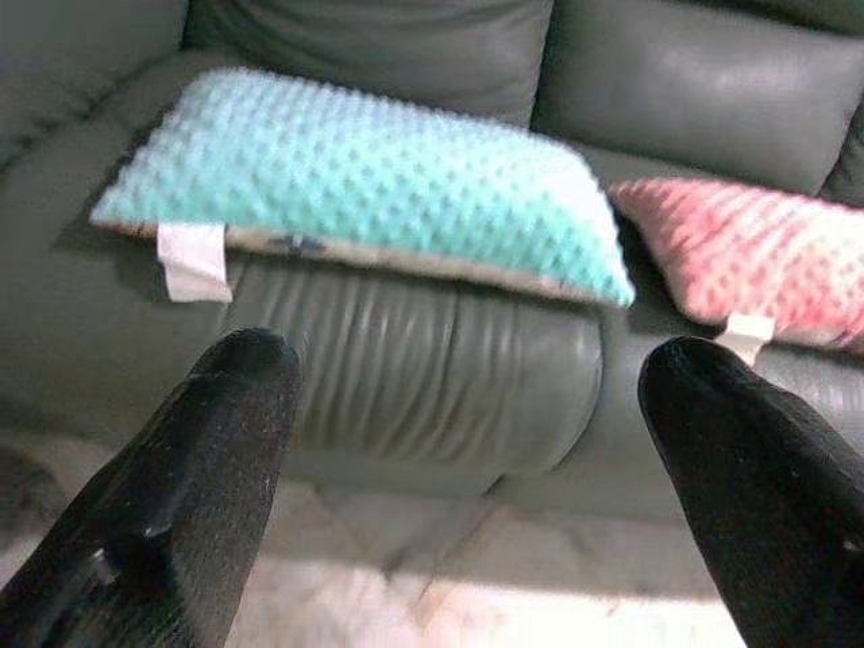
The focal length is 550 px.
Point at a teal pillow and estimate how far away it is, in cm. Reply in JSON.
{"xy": [363, 184], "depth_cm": 42.9}
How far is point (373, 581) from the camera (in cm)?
73.2
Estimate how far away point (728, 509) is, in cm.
7.5
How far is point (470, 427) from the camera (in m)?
0.483
